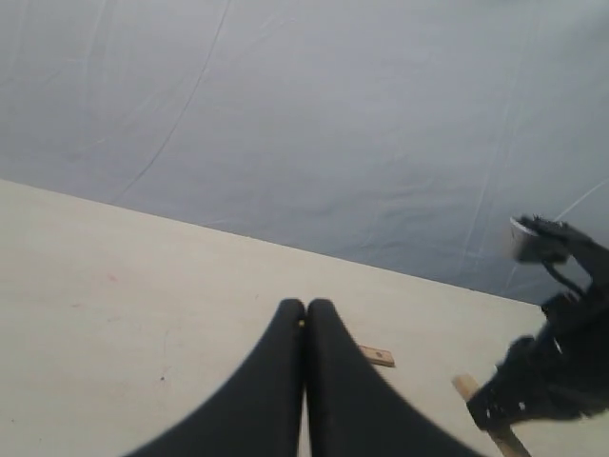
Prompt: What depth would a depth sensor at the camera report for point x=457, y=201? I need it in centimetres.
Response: In this image, the depth of point x=457, y=201 is roughly 90.4 cm.

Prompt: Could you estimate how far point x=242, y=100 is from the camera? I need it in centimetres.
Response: In this image, the depth of point x=242, y=100 is roughly 75.9 cm.

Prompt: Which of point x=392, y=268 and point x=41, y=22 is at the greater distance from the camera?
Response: Comparing point x=41, y=22 and point x=392, y=268, the more distant object is point x=392, y=268.

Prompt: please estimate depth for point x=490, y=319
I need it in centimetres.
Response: The estimated depth of point x=490, y=319 from the camera is 76.2 cm.

